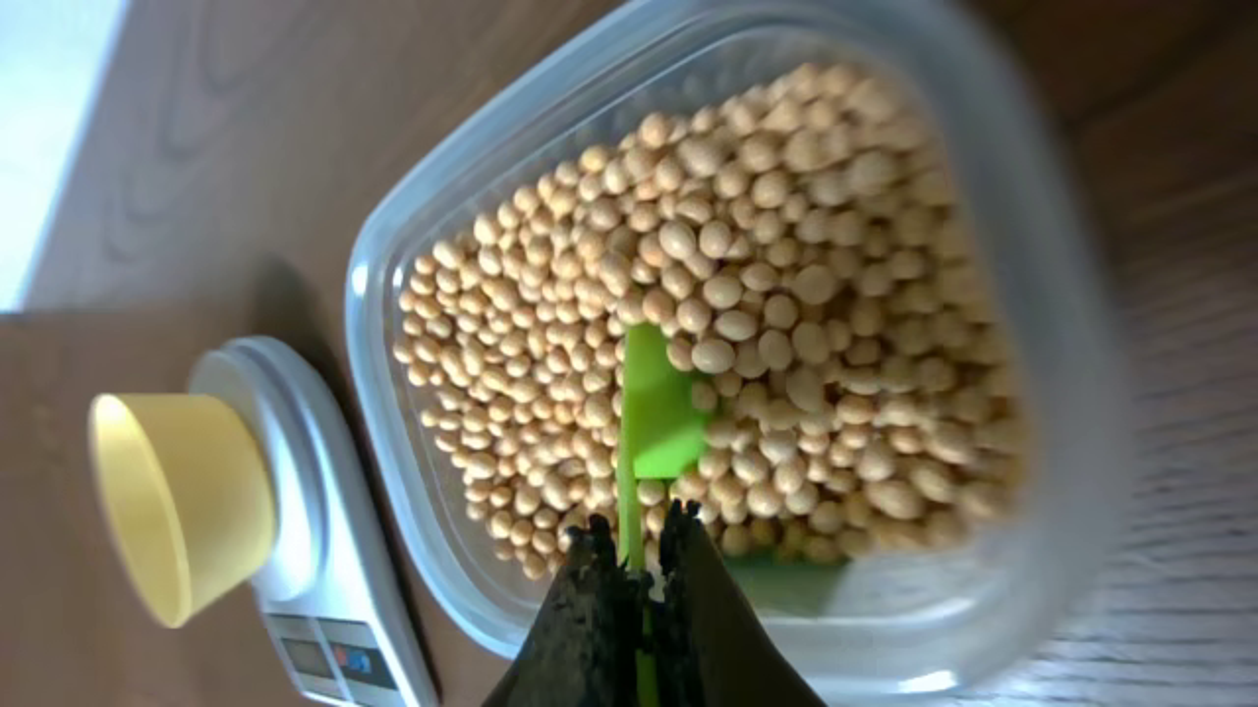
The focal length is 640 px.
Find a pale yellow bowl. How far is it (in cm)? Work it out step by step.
Location: (181, 468)
Edge pixels: (155, 394), (219, 595)
Apparent size = sqrt((219 - 155)**2 + (595 - 394)**2) = 211 px
Physical size ~ 10.0 cm
Distance = focal length * physical size / apparent size = 640 * 10.0 / 211 = 30.3 cm
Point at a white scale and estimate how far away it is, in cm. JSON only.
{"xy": [325, 582], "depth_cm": 33.5}
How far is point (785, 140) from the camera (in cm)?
11.6
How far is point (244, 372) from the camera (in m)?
0.32
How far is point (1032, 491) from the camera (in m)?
0.08
